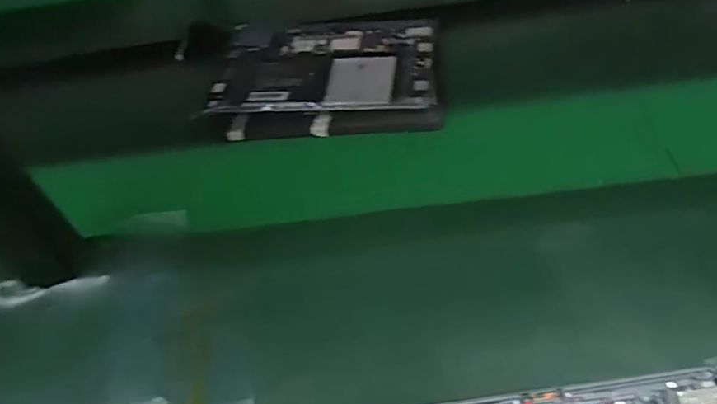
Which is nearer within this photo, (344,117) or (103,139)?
(344,117)

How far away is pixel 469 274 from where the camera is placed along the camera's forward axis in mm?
442

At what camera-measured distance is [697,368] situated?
0.350 meters

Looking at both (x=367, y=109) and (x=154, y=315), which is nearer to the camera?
(x=154, y=315)

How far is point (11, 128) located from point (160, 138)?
6.79 inches

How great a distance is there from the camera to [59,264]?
475 millimetres

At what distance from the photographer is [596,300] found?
420 mm

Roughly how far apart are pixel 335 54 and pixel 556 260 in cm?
35.7

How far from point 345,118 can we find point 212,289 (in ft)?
0.749

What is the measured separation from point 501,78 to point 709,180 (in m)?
0.326

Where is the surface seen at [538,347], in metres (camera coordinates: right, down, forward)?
(0.137, 0.111, 0.411)

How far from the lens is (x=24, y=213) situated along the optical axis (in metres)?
0.454

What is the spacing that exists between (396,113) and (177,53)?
1.025 ft

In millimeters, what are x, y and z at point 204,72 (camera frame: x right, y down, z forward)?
(-202, -170, 725)

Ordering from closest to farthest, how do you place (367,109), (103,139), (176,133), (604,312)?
(604,312)
(367,109)
(103,139)
(176,133)

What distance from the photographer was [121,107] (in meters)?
0.666

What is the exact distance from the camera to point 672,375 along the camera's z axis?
35.1 cm

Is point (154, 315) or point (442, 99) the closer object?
point (154, 315)

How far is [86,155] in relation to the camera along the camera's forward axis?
0.633 metres

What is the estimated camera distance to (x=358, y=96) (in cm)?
58.1

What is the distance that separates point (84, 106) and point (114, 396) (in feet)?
1.178

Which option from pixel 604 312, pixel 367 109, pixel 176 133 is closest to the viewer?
pixel 604 312

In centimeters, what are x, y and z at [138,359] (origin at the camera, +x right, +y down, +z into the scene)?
(-17.0, 12.1, 42.9)
